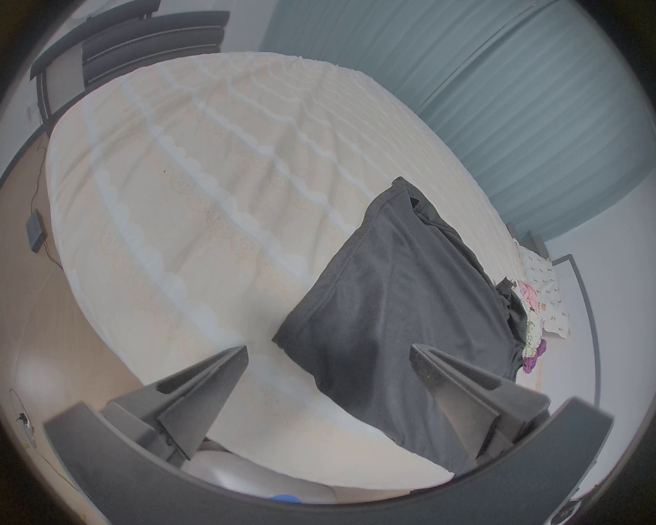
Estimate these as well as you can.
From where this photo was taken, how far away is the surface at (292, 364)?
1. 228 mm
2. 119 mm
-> 2
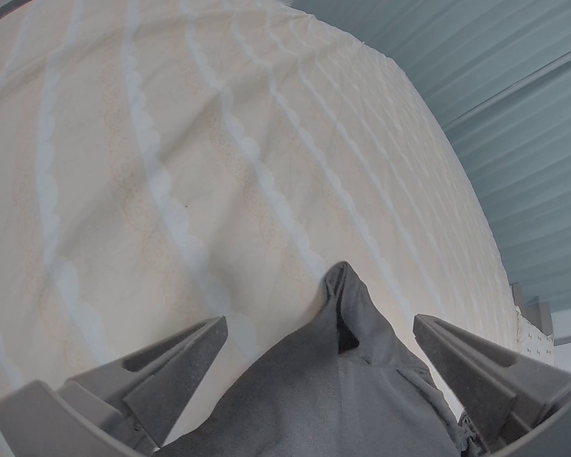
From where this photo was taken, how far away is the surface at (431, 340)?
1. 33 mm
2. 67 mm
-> 2
